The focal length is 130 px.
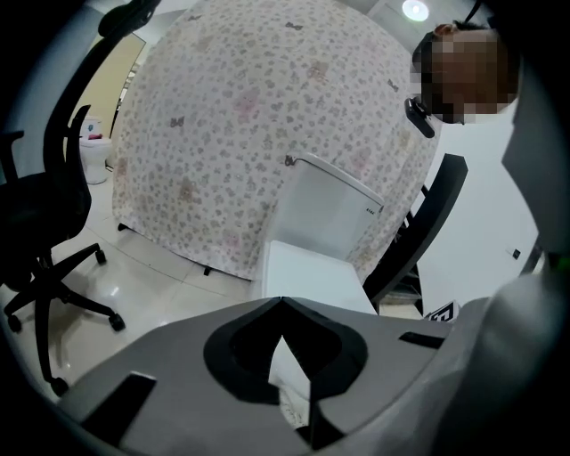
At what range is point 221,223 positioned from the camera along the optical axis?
2.093ft

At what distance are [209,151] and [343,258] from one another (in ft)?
2.43

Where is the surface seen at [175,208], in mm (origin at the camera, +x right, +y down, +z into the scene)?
(-576, -95, 574)

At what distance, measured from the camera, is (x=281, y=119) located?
46.5cm

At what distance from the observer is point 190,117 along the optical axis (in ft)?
1.36

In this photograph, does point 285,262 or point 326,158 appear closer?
point 285,262

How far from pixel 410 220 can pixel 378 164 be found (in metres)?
0.49

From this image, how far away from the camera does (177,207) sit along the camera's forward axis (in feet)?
1.89

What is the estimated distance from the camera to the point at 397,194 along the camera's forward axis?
27.53 inches

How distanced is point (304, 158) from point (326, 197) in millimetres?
134

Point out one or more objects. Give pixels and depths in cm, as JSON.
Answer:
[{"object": "tank", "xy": [325, 209], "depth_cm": 42.0}]

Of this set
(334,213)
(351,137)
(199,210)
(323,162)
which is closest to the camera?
(323,162)

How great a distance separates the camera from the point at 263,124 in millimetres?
468

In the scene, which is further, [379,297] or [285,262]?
[379,297]

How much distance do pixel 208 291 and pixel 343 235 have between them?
666mm

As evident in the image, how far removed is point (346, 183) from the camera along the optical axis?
380 millimetres

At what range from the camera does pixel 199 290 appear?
552 mm

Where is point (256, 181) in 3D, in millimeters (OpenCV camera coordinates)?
(-132, -203, 568)
